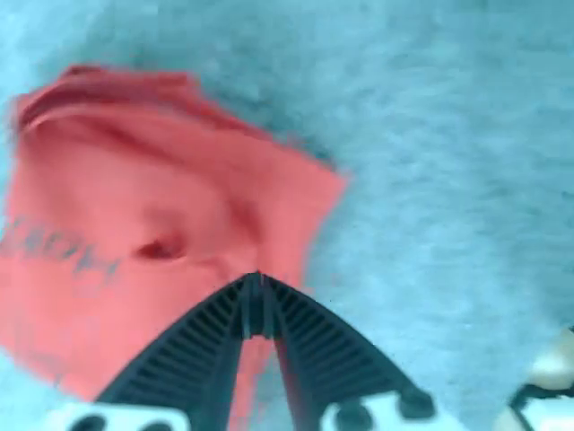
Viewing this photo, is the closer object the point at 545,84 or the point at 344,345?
the point at 344,345

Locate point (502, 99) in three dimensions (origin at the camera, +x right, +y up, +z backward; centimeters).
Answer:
(10.0, 5.4, -18.7)

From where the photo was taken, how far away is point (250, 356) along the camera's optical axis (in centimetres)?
21.3

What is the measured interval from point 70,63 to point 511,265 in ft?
0.769

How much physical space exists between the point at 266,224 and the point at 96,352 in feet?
0.361

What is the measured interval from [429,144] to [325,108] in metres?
0.052

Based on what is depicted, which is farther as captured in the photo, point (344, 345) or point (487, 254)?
point (487, 254)

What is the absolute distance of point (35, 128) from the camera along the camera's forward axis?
0.589 feet

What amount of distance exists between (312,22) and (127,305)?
16.0cm

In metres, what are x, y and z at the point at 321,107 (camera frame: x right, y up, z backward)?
(0.017, 0.052, -0.192)

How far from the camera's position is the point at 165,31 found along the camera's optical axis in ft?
0.625

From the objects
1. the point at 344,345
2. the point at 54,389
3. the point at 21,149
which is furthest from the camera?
the point at 54,389

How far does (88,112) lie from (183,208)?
0.058 meters

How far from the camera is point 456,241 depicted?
0.650ft

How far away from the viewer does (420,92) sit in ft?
0.620

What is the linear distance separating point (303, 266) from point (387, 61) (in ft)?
0.344

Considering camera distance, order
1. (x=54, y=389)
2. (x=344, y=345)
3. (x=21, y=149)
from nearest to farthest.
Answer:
(x=344, y=345), (x=21, y=149), (x=54, y=389)

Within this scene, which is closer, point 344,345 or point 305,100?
point 344,345

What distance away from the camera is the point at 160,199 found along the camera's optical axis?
19.1 centimetres

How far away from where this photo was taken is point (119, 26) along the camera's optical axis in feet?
0.626

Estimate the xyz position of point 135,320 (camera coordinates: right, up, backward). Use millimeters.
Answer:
(-73, -50, -198)

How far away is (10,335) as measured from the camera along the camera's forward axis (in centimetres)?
20.6

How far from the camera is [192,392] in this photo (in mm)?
83
